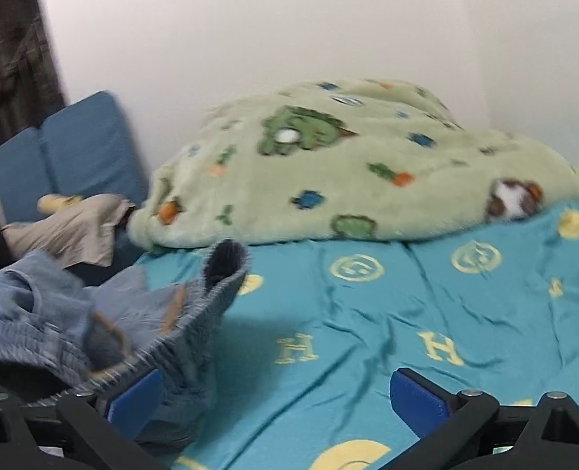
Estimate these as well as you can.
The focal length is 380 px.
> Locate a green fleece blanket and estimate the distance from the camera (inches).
column 344, row 183, 26 inches
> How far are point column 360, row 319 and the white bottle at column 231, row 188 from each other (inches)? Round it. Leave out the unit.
White bottle not found.
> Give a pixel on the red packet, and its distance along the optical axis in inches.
No red packet in view.
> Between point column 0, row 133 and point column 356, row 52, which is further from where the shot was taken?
point column 0, row 133
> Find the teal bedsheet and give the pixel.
column 485, row 312
